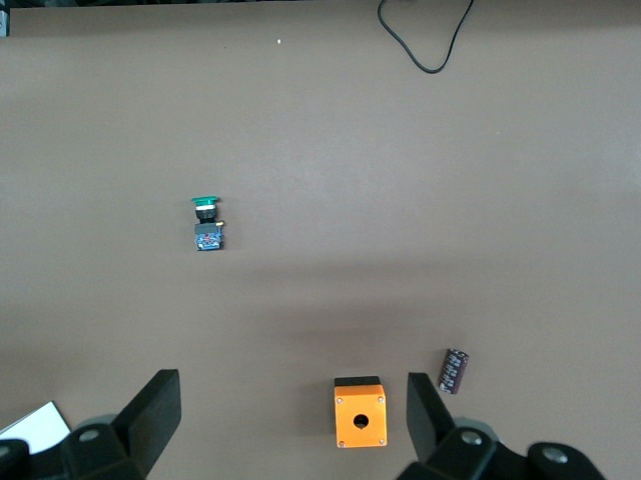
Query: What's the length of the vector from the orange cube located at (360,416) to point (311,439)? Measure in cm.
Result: Around 11.1 cm.
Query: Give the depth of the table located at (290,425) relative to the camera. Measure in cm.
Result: Around 61.9 cm.
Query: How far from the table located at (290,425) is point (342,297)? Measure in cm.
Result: Around 22.5 cm.
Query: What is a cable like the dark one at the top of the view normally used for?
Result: It is normally used to carry power or data between devices.
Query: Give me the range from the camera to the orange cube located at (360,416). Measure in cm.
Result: Around 56.4 cm.
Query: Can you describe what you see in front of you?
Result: A few small objects, including an orange box with a black top, a small blue item with a green top and a dark cylinder, are spread out on a plain greyish-beige surface, with a dark cable at the top and black gripper parts at the bottom.
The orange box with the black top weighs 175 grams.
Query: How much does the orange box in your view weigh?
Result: The orange box weighs 175 grams.
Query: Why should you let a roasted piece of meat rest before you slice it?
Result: Resting helps the meat keep its juices when it is cut.
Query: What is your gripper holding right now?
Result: Nothing
